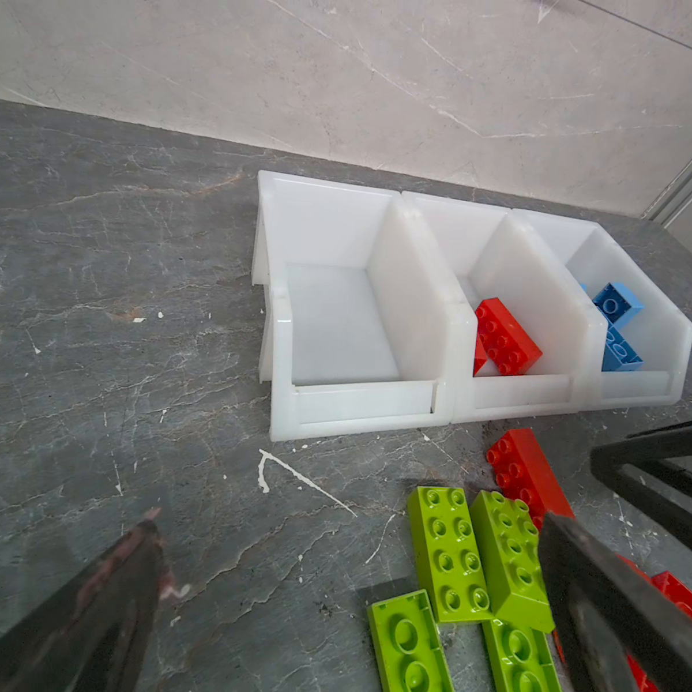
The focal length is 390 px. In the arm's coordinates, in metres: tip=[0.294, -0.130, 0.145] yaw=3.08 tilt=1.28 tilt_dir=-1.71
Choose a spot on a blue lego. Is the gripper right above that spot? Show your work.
Blue lego: at (616, 299)
Going straight down, the gripper lands at: (279, 651)
Offset right in the picture ≈ 0.275 m
Offset up in the picture ≈ 0.246 m
Picture right, in the arm's axes = (cos(yaw), sin(yaw)) = (cos(3.08), sin(3.08)) = (-0.998, 0.062)
Picture up, in the arm's axes = (-sin(yaw), cos(yaw)) = (-0.062, -0.998)
Move = offset right · picture right + offset up · picture up = 0.275 · (-0.998, 0.062) + 0.246 · (-0.062, -0.998) = (-0.290, -0.228) m
New position = tip + move = (0.294, -0.130) + (-0.290, -0.228) = (0.004, -0.358) m
Distance to move = √((-0.290)² + (-0.228)²) = 0.369 m
Lined up (within 0.02 m)? 0.369 ≥ 0.02, so no
